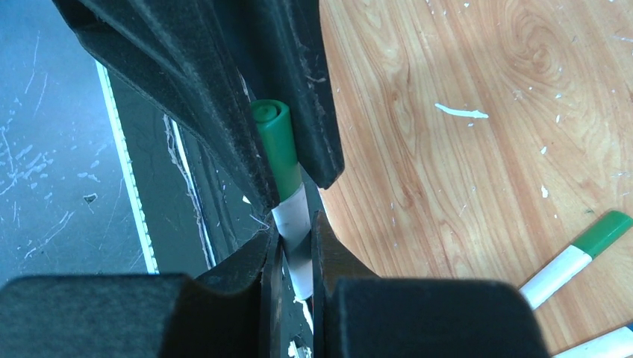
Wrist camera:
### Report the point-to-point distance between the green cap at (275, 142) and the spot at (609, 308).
It's about 22.6 centimetres.

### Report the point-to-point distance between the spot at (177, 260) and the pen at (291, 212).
Roughly 20.1 centimetres.

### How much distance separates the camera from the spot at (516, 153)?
About 20.2 centimetres.

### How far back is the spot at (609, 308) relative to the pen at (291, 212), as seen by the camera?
My estimate is 8.3 centimetres.

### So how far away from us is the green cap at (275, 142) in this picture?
Roughly 8.1 centimetres from the viewpoint.

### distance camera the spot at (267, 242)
That's 10.3 centimetres.

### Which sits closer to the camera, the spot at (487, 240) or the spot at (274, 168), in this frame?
The spot at (274, 168).

